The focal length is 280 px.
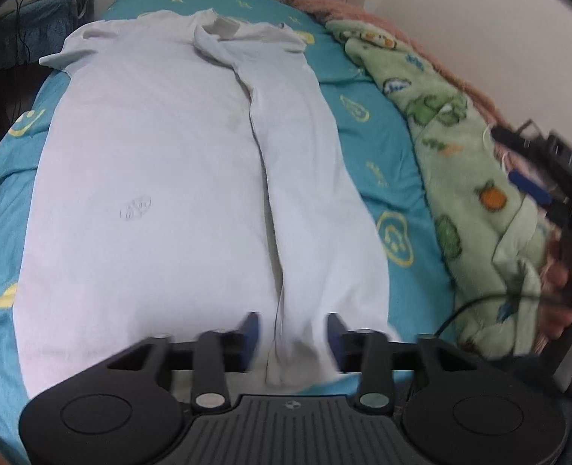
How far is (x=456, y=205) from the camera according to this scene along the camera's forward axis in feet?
1.34

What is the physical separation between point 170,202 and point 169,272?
6.4 cm

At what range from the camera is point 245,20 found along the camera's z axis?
544 mm

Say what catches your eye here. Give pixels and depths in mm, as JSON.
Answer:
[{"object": "white cotton T-shirt", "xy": [170, 185], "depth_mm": 237}]

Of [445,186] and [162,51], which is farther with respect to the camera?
[445,186]

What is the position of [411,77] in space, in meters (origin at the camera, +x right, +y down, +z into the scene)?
(0.322, -0.412, 0.600)

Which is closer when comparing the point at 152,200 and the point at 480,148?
the point at 152,200

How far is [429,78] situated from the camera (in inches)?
23.76

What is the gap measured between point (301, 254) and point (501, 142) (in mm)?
196

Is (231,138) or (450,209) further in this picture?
(450,209)

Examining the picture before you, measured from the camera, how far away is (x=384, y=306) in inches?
9.32

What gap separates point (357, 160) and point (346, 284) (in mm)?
225

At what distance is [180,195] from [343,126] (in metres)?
0.28

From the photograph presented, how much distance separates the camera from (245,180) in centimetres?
26.3

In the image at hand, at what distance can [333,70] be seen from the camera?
56.0cm

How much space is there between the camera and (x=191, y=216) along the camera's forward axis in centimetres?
23.1

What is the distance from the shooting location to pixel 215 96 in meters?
0.31

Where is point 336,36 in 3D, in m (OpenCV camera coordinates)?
(0.145, -0.590, 0.681)
